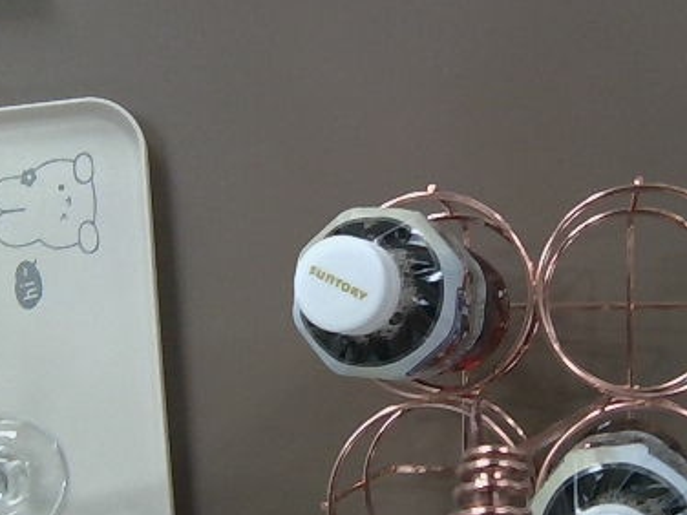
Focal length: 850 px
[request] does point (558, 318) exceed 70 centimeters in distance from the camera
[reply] no
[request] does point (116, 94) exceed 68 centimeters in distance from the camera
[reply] no
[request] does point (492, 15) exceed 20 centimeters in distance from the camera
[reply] yes
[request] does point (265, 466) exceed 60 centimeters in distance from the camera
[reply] no
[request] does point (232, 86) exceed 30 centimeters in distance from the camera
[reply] yes
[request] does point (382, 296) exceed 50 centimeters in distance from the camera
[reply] no
